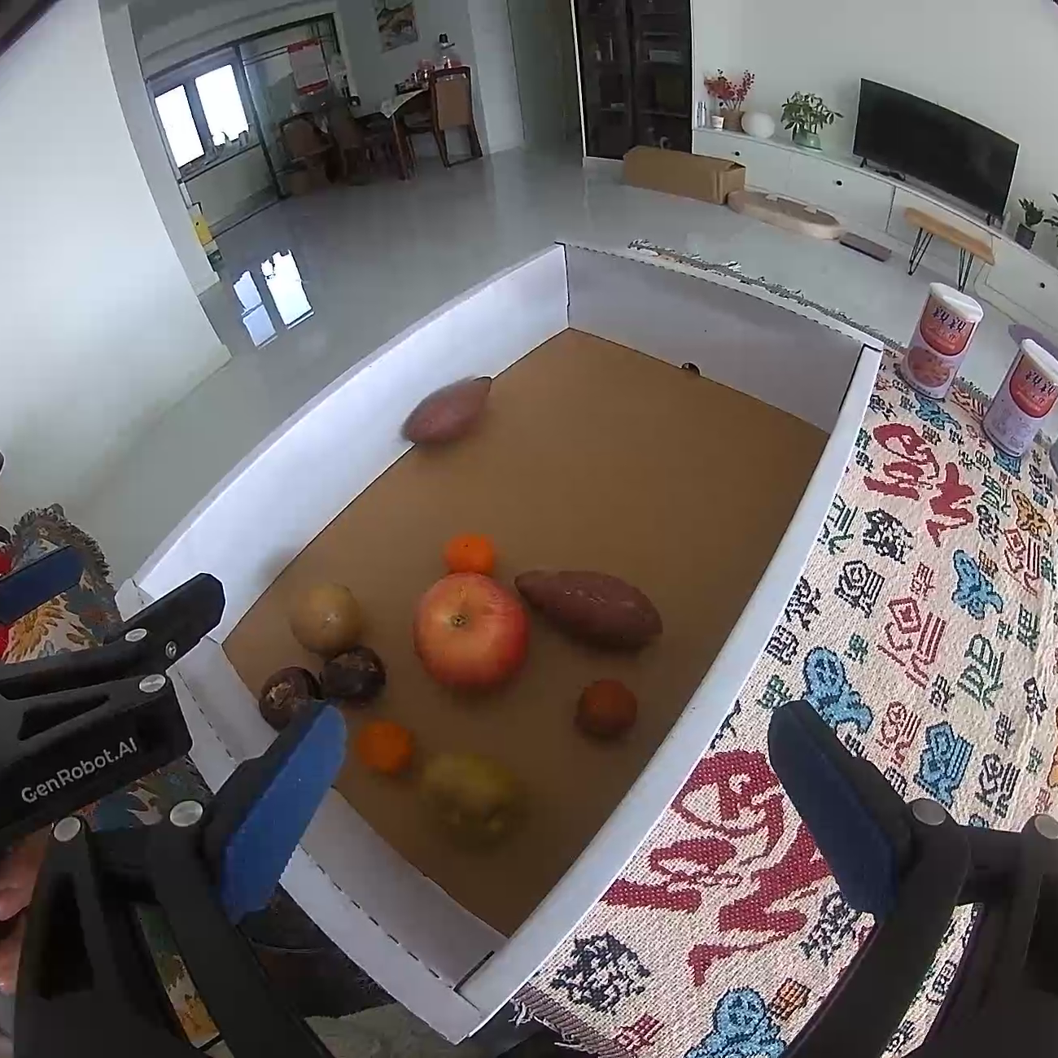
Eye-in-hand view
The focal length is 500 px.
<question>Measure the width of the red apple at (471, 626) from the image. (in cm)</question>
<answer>approximately 6.1 centimeters</answer>
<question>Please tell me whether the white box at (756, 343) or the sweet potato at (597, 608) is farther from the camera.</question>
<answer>the white box</answer>
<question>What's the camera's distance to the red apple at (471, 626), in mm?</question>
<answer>approximately 252 millimeters</answer>
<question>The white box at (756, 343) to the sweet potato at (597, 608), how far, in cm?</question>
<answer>approximately 26.7 centimeters</answer>
